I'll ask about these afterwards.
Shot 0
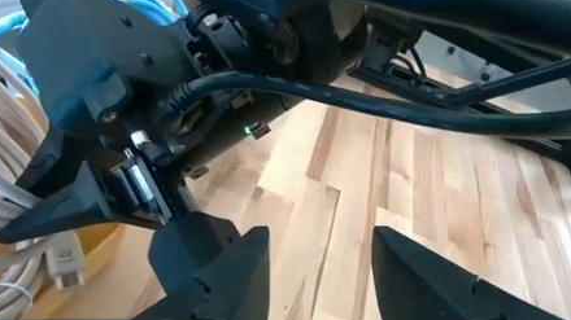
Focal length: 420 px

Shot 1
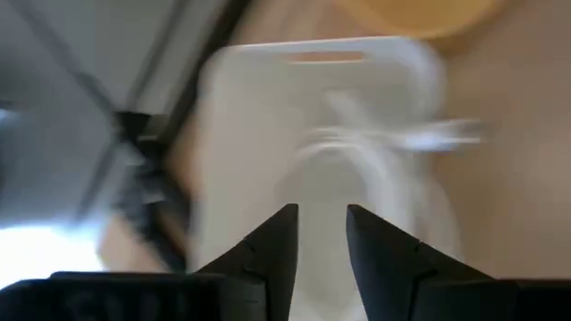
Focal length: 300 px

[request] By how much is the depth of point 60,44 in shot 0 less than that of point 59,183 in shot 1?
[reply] 71.6in
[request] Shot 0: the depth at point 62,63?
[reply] 5.8in
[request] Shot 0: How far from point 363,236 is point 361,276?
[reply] 1.9in
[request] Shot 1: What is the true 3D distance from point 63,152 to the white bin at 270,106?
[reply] 88.3in
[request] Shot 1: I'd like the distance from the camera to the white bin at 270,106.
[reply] 8.6in
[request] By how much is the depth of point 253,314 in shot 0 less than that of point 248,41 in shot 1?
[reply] 8.1in
